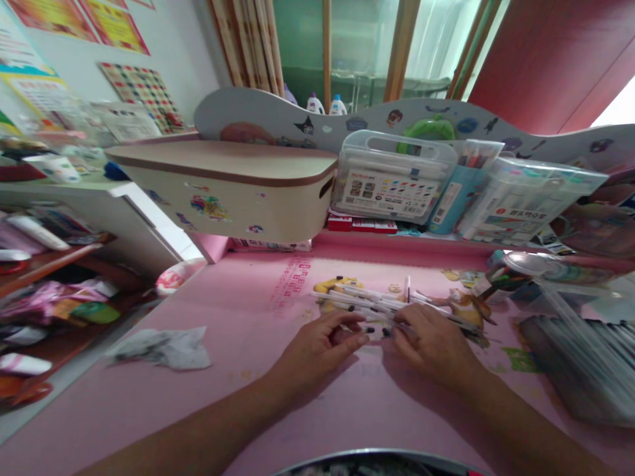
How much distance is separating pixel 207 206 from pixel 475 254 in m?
0.578

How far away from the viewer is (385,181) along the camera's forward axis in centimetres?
28.9

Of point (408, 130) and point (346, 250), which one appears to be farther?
point (346, 250)

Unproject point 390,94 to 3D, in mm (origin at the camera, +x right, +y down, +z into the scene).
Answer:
(674, -1766, 1763)

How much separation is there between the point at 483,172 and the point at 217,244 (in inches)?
19.93

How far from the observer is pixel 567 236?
10.18 inches

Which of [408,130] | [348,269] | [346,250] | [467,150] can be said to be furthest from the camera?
[346,250]

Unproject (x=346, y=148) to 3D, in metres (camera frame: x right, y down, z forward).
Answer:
(0.041, -0.165, 0.278)

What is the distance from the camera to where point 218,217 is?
287mm

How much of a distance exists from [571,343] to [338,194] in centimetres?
43.1

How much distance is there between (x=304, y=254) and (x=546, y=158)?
510mm

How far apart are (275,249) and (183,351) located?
0.273 meters

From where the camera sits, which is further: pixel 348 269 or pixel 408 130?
pixel 348 269

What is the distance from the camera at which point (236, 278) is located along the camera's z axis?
45.0cm

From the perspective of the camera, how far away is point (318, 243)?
1.744 feet

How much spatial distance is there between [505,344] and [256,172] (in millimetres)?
486

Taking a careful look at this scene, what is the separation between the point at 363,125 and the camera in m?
0.305

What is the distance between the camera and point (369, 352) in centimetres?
29.9

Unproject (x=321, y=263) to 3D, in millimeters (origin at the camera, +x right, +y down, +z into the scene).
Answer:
(12, 77, 476)

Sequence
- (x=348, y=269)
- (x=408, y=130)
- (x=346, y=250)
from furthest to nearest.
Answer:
(x=346, y=250), (x=348, y=269), (x=408, y=130)

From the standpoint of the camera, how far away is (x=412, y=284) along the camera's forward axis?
402 millimetres

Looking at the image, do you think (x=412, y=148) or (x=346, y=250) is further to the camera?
(x=346, y=250)

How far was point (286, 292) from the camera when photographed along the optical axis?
40.9cm
